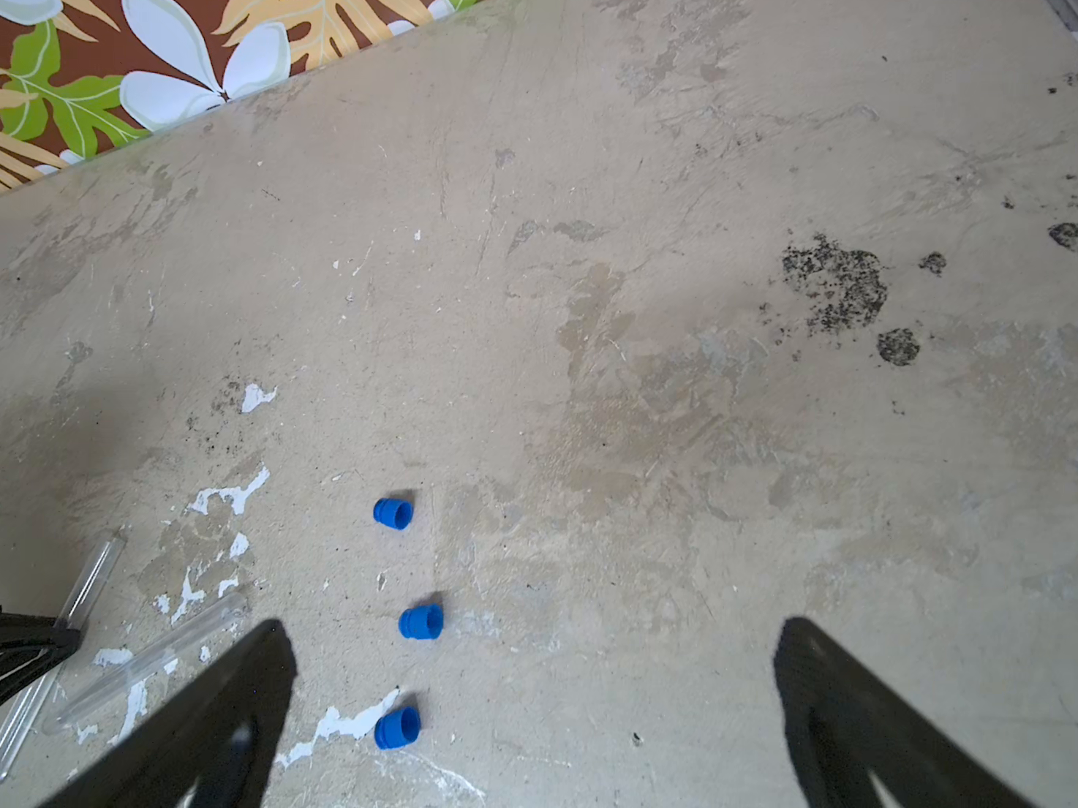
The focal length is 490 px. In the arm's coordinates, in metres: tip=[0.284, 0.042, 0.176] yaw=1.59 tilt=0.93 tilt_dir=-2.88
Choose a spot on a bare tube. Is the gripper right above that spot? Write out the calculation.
Bare tube: at (92, 578)
Spot straight below the gripper: (637, 626)
Gap right in the picture ≈ -0.380 m
Gap up in the picture ≈ 0.022 m
Picture right, in the arm's axes = (cos(yaw), sin(yaw)) = (cos(1.59), sin(1.59)) = (-0.019, 1.000)
Picture up, in the arm's axes = (-sin(yaw), cos(yaw)) = (-1.000, -0.019)
Move = gap right × picture right + gap up × picture up = -0.380 × (-0.019, 1.000) + 0.022 × (-1.000, -0.019) = (-0.015, -0.380) m
Target = tip + move = (0.284, 0.042) + (-0.015, -0.380) = (0.269, -0.338) m
Distance to move = √((-0.015)² + (-0.380)²) = 0.380 m
Lined up (within 0.02 m)? 0.380 ≥ 0.02, so no
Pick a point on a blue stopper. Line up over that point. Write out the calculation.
Blue stopper: at (399, 727)
Spot straight below the gripper: (637, 626)
Gap right in the picture ≈ -0.117 m
Gap up in the picture ≈ -0.043 m
Picture right, in the arm's axes = (cos(yaw), sin(yaw)) = (cos(1.59), sin(1.59)) = (-0.019, 1.000)
Picture up, in the arm's axes = (-sin(yaw), cos(yaw)) = (-1.000, -0.019)
Move = gap right × picture right + gap up × picture up = -0.117 × (-0.019, 1.000) + (-0.043) × (-1.000, -0.019) = (0.045, -0.116) m
Target = tip + move = (0.284, 0.042) + (0.045, -0.116) = (0.329, -0.074) m
Distance to move = √(0.045² + (-0.116)²) = 0.124 m
Lined up to begin with (within 0.02 m)? 0.124 ≥ 0.02, so no
